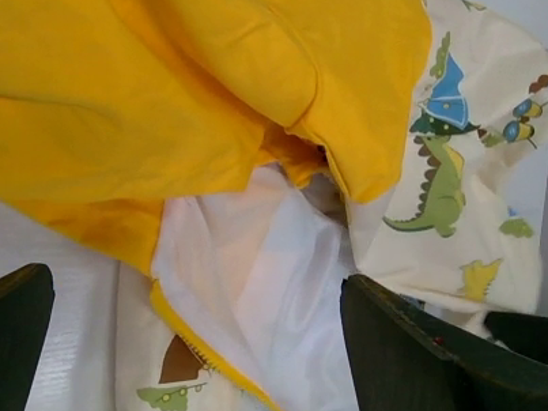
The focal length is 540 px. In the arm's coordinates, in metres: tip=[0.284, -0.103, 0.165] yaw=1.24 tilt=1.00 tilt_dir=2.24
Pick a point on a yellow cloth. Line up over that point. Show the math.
Yellow cloth: at (26, 46)
Going straight down, the gripper lands at: (6, 230)
Gap right in the picture ~ -0.005 m (measured parallel to the ground, though from here the point appears right of the landing spot)
Gap up in the picture ~ 0.081 m
Picture right, in the arm's axes = (cos(yaw), sin(yaw)) = (cos(1.24), sin(1.24)) = (0.325, 0.946)
Picture up, in the arm's axes = (-sin(yaw), cos(yaw)) = (-0.946, 0.325)
Move = gap right * picture right + gap up * picture up = -0.005 * (0.325, 0.946) + 0.081 * (-0.946, 0.325) = (-0.078, 0.022) m
New position = tip + move = (0.284, -0.103) + (-0.078, 0.022) = (0.206, -0.081) m
Distance to move = sqrt((-0.078)**2 + 0.022**2) = 0.081 m
Lined up already (within 0.02 m)? 0.081 >= 0.02, so no
